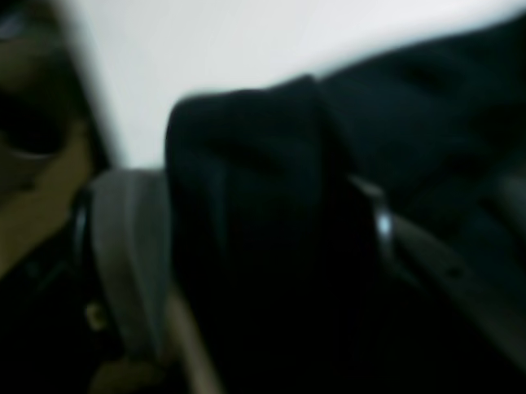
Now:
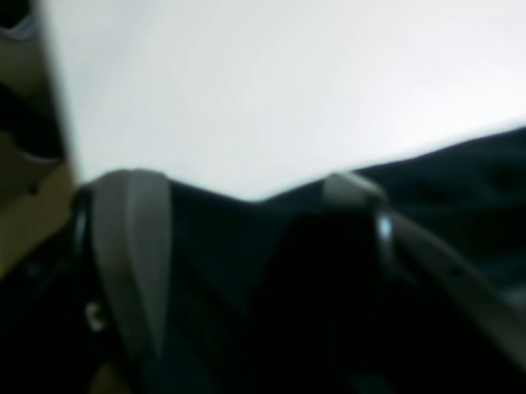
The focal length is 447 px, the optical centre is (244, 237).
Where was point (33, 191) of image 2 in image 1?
[29, 187]
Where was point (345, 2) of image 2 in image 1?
out of view
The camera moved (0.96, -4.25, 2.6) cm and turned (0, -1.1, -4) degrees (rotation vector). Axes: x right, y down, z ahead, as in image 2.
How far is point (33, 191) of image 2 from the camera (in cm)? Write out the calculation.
Same point in image 1: (29, 187)
Lens distortion: small
Corrected for the turn = (29, 187) rotated by (0, 1.1, 4) degrees = (43, 173)
Parallax in y = 173 - 191 = -18 px
Pixels from centre = 173 - 237 = -64 px
Depth = (focal length * move down - pixels from centre * move ahead) / parallax = (447 * (-4.25) - (-64) * 2.6) / (-18) = (-1899.75 - (-166.4)) / (-18) = -1733.35 / (-18) = 96.3 cm
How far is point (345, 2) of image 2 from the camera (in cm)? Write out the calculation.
Same point in image 1: out of view, so can't triangulate
Depth by eye ~ 17.1 cm
